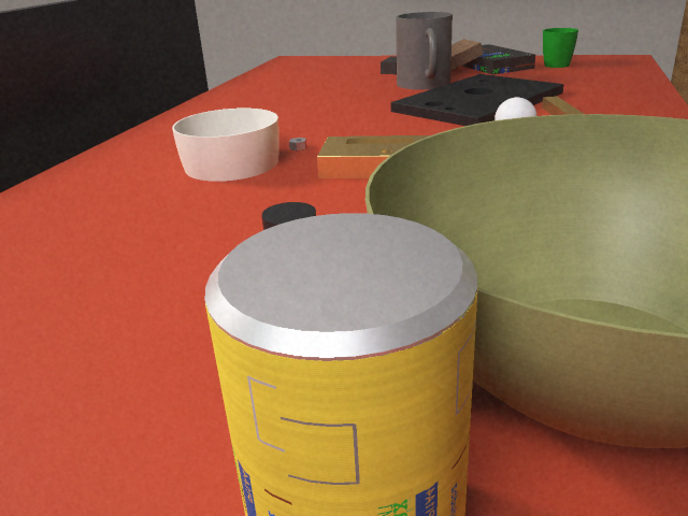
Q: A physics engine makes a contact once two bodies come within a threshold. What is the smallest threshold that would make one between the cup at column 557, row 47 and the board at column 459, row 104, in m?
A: 0.13
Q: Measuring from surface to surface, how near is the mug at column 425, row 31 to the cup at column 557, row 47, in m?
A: 0.16
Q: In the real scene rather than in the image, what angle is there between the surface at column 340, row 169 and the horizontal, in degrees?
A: 90
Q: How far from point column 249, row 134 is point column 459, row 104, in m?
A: 0.27
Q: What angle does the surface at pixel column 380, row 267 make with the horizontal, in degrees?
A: 0
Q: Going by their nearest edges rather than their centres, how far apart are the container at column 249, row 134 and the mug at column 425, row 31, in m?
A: 0.27
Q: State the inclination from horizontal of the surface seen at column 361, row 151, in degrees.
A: 1
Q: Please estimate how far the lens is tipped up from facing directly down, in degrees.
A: 62
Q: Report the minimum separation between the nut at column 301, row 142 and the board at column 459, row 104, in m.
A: 0.15
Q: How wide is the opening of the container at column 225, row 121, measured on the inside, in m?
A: 0.09
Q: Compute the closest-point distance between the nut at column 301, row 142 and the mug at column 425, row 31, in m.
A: 0.24
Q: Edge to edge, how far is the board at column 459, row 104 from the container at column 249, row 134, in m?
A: 0.18
